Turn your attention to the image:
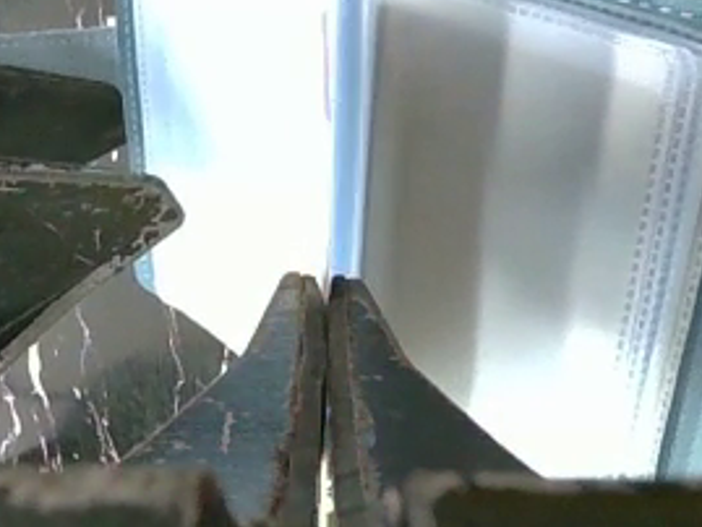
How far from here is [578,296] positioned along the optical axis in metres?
0.163

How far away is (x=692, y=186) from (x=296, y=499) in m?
0.087

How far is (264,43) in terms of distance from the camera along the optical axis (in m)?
0.196

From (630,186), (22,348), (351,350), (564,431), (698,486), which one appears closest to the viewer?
(698,486)

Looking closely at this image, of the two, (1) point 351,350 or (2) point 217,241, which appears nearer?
(1) point 351,350

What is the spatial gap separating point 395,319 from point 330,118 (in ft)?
0.133

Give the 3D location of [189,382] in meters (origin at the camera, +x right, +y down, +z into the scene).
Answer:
(-0.043, 0.031, 0.274)

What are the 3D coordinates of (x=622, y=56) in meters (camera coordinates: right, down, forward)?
(0.038, -0.029, 0.142)

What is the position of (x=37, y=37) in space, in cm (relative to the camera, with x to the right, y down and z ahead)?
(-8.4, -6.1, 26.9)

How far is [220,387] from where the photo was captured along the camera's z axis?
4.06 inches

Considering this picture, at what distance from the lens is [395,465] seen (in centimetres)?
8.4

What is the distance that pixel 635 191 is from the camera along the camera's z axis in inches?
5.83

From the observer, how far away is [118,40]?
0.785 ft

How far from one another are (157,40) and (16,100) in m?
0.040

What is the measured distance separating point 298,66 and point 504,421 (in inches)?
2.97

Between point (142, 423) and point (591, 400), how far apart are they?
0.562 ft

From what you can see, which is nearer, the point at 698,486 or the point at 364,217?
the point at 698,486

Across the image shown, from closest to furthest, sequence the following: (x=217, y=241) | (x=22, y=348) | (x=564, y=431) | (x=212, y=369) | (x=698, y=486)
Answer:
1. (x=698, y=486)
2. (x=564, y=431)
3. (x=22, y=348)
4. (x=217, y=241)
5. (x=212, y=369)

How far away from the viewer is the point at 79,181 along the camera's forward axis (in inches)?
7.62

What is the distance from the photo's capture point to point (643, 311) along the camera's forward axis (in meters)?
0.155

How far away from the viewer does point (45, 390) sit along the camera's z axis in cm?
35.7
